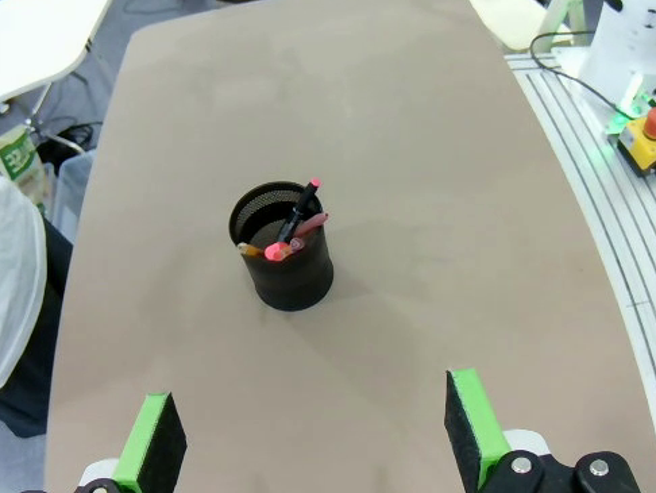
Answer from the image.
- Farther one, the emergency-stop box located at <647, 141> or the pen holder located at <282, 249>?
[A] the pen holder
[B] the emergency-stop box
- [B]
